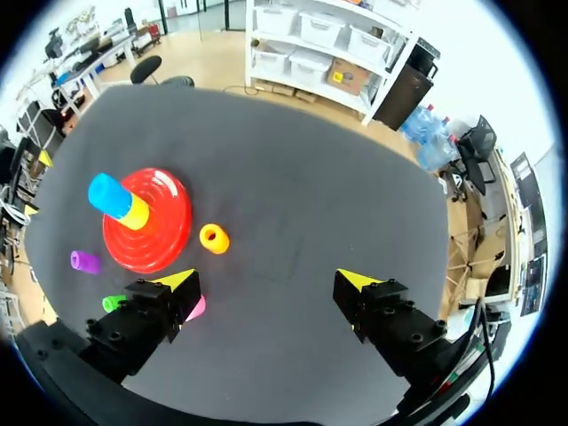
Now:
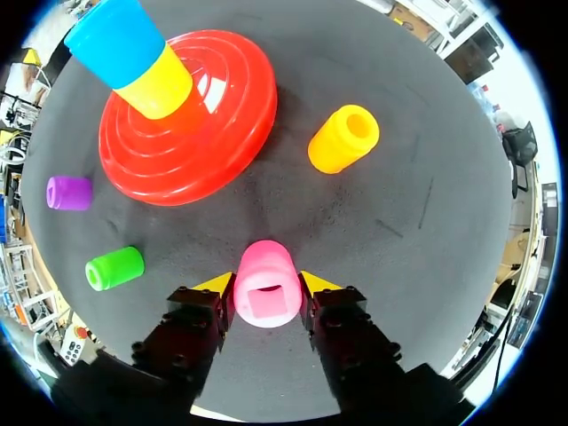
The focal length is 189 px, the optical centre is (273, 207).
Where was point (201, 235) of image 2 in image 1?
hidden
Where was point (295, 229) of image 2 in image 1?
[205, 281]
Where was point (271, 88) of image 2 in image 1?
[183, 211]
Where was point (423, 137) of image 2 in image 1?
[290, 210]
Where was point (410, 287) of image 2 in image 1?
[293, 312]
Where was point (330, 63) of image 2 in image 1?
[222, 179]
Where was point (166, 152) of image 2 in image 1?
[141, 246]
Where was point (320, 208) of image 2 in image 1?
[216, 270]
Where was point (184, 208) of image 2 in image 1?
[153, 273]
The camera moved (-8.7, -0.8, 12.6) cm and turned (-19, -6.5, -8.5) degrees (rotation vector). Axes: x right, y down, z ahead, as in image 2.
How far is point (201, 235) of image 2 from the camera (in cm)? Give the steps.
Same point in image 1: hidden, so can't triangulate
Estimated depth ≈ 12.9 cm
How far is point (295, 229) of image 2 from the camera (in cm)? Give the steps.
Same point in image 1: (205, 281)
Lens distortion: too large to triangulate
Estimated depth ≈ 12.9 cm
